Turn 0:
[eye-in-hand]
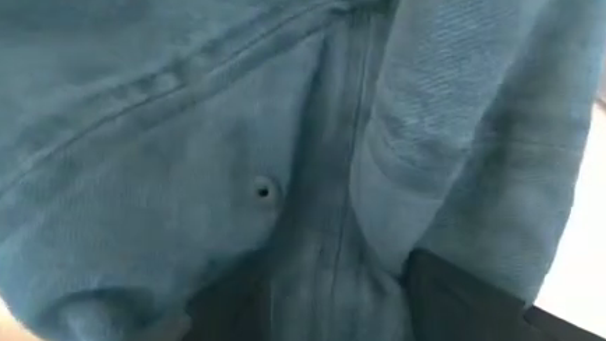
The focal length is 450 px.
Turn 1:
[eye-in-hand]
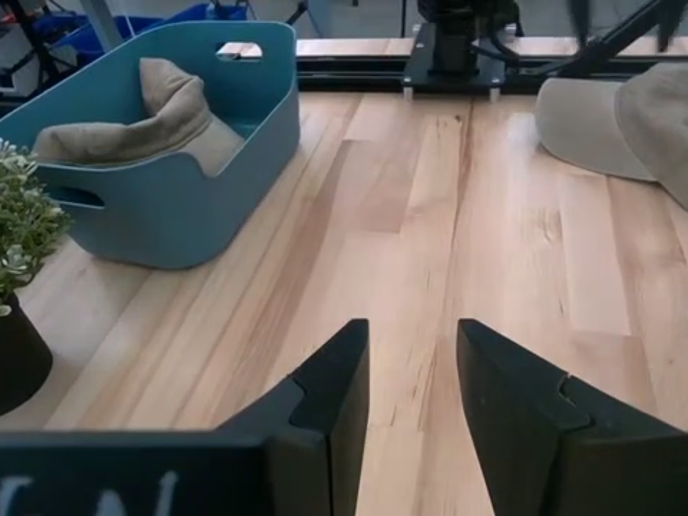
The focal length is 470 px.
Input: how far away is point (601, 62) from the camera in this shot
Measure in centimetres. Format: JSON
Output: {"value_cm": 53.6}
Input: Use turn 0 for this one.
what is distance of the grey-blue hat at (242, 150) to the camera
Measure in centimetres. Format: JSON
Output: {"value_cm": 10.0}
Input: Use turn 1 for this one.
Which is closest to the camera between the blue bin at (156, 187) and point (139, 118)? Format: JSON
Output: {"value": "blue bin at (156, 187)"}
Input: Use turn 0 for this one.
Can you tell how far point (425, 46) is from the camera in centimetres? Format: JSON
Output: {"value_cm": 8.4}
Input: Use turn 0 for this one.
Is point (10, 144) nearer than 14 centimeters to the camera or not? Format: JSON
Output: {"value": true}
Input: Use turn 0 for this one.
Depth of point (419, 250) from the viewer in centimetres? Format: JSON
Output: {"value_cm": 10.1}
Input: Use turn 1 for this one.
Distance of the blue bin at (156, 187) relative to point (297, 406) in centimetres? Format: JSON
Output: {"value_cm": 32.1}
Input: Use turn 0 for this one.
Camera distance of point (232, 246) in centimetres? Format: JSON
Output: {"value_cm": 9.8}
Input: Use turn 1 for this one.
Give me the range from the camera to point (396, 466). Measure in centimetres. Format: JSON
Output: {"value_cm": 26.6}
